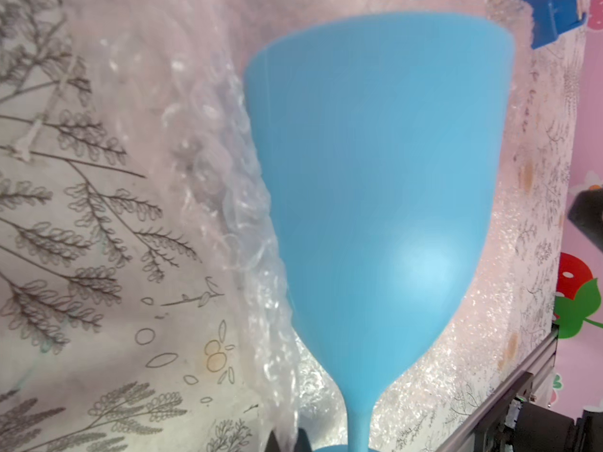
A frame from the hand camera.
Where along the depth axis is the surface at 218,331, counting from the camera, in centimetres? 12.7 centimetres.
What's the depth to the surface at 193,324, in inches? 4.7 inches.
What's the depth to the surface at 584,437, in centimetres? 34.7 centimetres.
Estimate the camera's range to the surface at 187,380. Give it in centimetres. 11.9 centimetres.
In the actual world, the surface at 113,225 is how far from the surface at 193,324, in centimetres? 4.4 centimetres.
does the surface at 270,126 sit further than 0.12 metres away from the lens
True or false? False.
